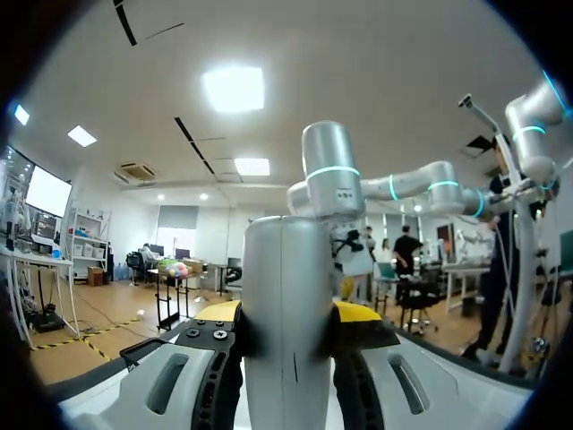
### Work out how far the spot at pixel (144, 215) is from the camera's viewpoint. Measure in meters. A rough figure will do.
Maybe 4.4 meters.

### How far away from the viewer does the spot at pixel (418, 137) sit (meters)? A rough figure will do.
Roughly 2.1 meters from the viewpoint.

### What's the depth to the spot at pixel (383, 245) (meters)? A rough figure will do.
Close to 4.5 meters.

